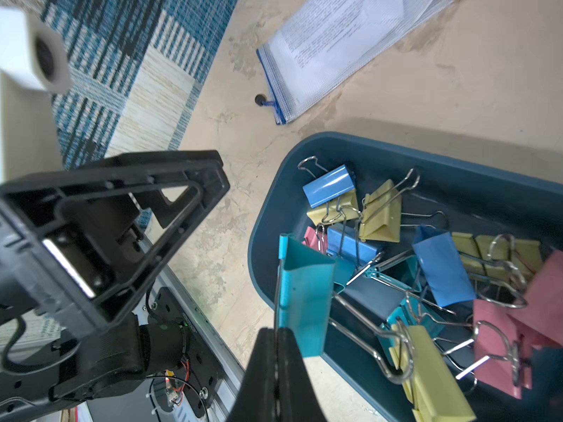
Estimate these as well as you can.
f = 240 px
Input: What's the length of the vector from the surface at 309,43 to the surface at 397,171?
Output: 23.8 cm.
Input: Now determine: the surface at 397,171 or the surface at 201,295, which is farther from the camera?
Output: The surface at 201,295.
Input: Please give distance of the surface at 191,212 from the surface at 539,46.
Output: 30.1 cm.
Input: Measure how far the surface at 201,295 and the surface at 405,217 are from each other.
Output: 31.3 cm.
Input: Hey, which is nearer the camera, the surface at 387,108 or the surface at 191,212?
Output: The surface at 191,212.
Input: Depth check: which is nearer the camera, the surface at 309,43 or the surface at 405,217?
Output: The surface at 405,217.
Input: Can you tell how far the surface at 539,46 is from the camera?
Output: 20.1 cm.
